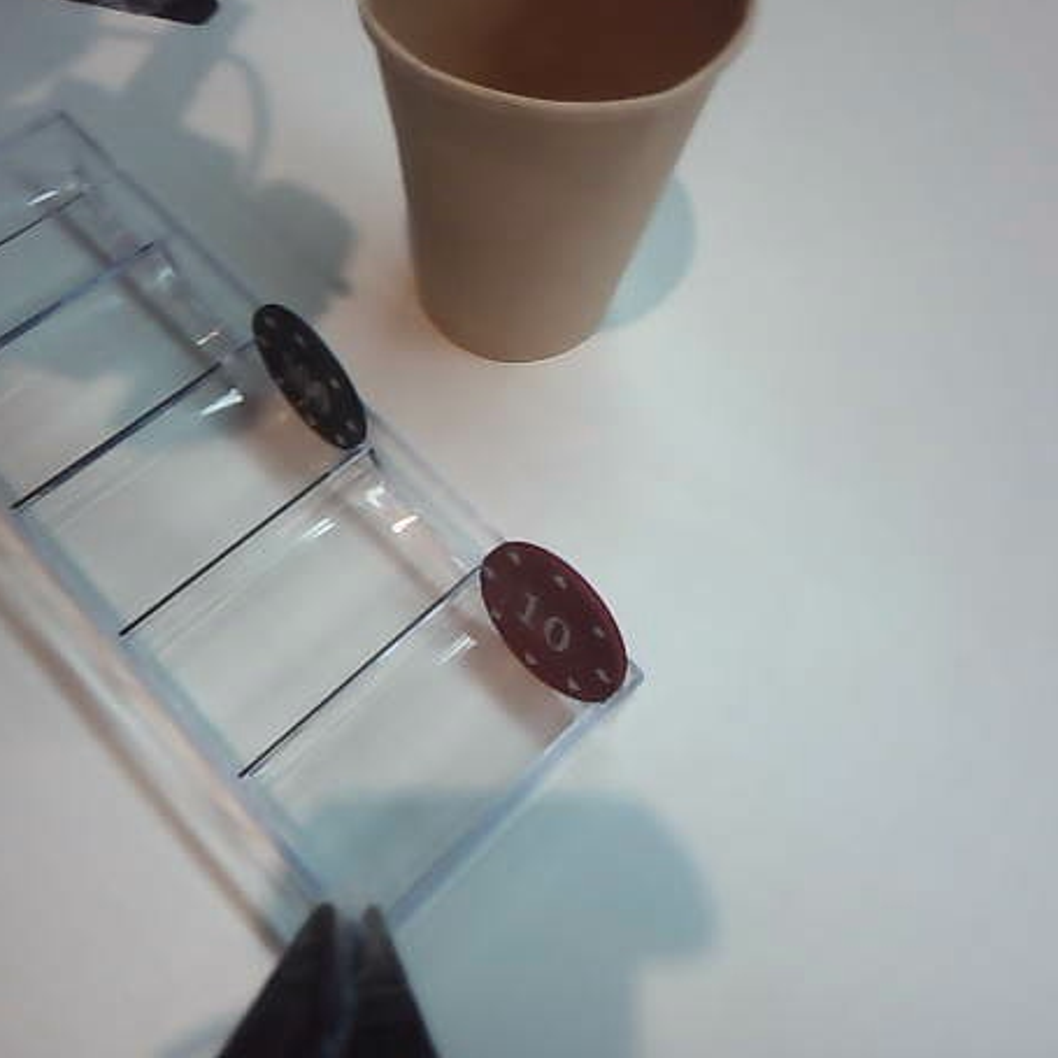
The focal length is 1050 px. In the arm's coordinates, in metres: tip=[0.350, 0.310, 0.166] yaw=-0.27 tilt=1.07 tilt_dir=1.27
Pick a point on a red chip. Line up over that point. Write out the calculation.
Red chip: at (554, 622)
Spot straight below the gripper: (374, 1012)
Offset right in the image ~ 0.033 m
Offset up in the image ~ 0.069 m
Image right, in the arm's axes = (cos(yaw), sin(yaw)) = (cos(-0.27), sin(-0.27)) = (0.964, -0.267)
Image up, in the arm's axes = (-sin(yaw), cos(yaw)) = (0.267, 0.964)
Move = offset right * image right + offset up * image up = 0.033 * (0.964, -0.267) + 0.069 * (0.267, 0.964) = (0.050, 0.058) m
New position = tip + move = (0.350, 0.310) + (0.050, 0.058) = (0.400, 0.368) m
Distance to move = sqrt(0.050**2 + 0.058**2) = 0.077 m
Lined up already (within 0.02 m)? 0.077 >= 0.02, so no
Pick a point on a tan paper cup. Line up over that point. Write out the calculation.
Tan paper cup: at (549, 68)
Spot straight below the gripper: (374, 1012)
Offset right in the image ~ 0.033 m
Offset up in the image ~ 0.204 m
Image right, in the arm's axes = (cos(yaw), sin(yaw)) = (cos(-0.27), sin(-0.27)) = (0.964, -0.267)
Image up, in the arm's axes = (-sin(yaw), cos(yaw)) = (0.267, 0.964)
Move = offset right * image right + offset up * image up = 0.033 * (0.964, -0.267) + 0.204 * (0.267, 0.964) = (0.086, 0.188) m
New position = tip + move = (0.350, 0.310) + (0.086, 0.188) = (0.436, 0.498) m
Distance to move = sqrt(0.086**2 + 0.188**2) = 0.207 m
Lined up already (within 0.02 m)? 0.207 >= 0.02, so no
